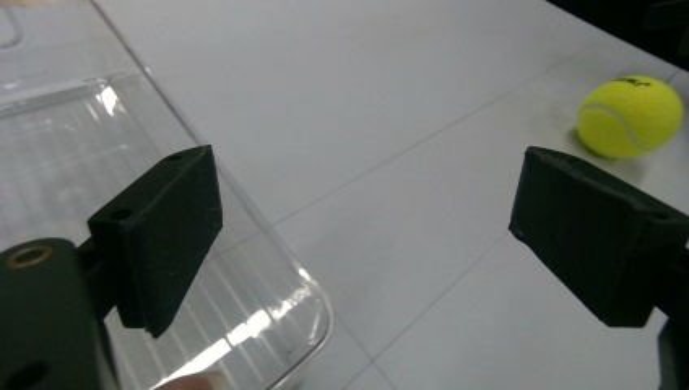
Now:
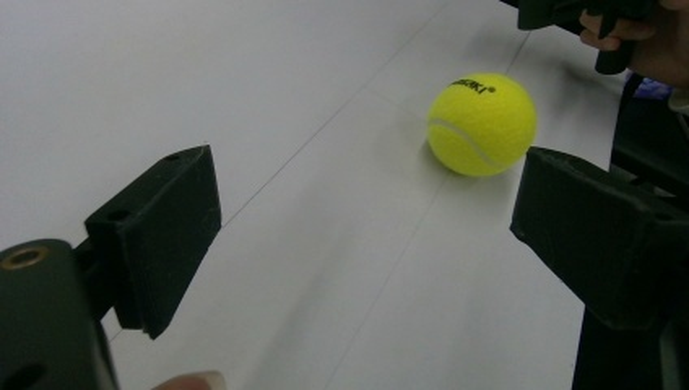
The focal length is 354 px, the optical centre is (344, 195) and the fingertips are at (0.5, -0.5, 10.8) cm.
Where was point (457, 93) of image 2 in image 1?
[614, 86]
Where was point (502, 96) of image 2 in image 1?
[656, 90]
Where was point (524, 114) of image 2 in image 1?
[672, 105]
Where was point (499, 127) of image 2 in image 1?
[650, 111]
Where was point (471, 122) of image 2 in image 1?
[625, 105]
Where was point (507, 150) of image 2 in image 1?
[653, 131]
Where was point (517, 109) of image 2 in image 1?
[668, 100]
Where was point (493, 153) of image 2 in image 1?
[640, 132]
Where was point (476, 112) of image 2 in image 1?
[631, 98]
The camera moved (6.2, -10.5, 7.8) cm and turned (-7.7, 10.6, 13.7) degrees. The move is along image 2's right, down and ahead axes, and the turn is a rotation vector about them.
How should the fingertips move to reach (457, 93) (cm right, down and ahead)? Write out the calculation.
Match in image 1: (614, 86)
Lens distortion: small
With the camera's turn undone = (614, 86) rotated by (7.7, -10.6, -13.7) degrees = (499, -5)
Shift in y = -5 − 93 = -98 px
Pixels from centre = -5 − 195 = -200 px
Depth = (focal length × move down − pixels from centre × move ahead) ÷ shift = (354 × (-10.5) − (-200) × 7.8) ÷ (-98) = (-3717 − (-1560)) ÷ (-98) = -2157 ÷ (-98) = 22.0 cm
Right of the camera = (x − centre x) × depth ÷ focal length = (457 − 344) × 22.0 ÷ 354 = 7.0 cm
Down from the camera = (y − centre y) × depth ÷ focal length = (93 − 195) × 22.0 ÷ 354 = -6.3 cm
From the fingertips = (right, down, depth) − fingertips = (7.0, -6.3, 22.0) − (0.5, -0.5, 10.8) = (6.5, -5.8, 11.2) cm
Would the fingertips close on that exact spot? no
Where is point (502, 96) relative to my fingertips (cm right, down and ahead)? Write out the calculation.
Match in image 1: (656, 90)
Lens distortion: small
With the camera's turn undone = (656, 90) rotated by (7.7, -10.6, -13.7) degrees = (534, -7)
Shift in y = -7 − 96 = -103 px
Pixels from centre = -7 − 195 = -202 px
Depth = (focal length × move down − pixels from centre × move ahead) ÷ shift = (354 × (-10.5) − (-202) × 7.8) ÷ (-103) = (-3717 − (-1575.6)) ÷ (-103) = -2141.4 ÷ (-103) = 20.8 cm
Right of the camera = (x − centre x) × depth ÷ focal length = (502 − 344) × 20.8 ÷ 354 = 9.3 cm
Down from the camera = (y − centre y) × depth ÷ focal length = (96 − 195) × 20.8 ÷ 354 = -5.8 cm
From the fingertips = (right, down, depth) − fingertips = (9.3, -5.8, 20.8) − (0.5, -0.5, 10.8) = (8.8, -5.3, 10.0) cm
Would the fingertips close on that exact spot? no
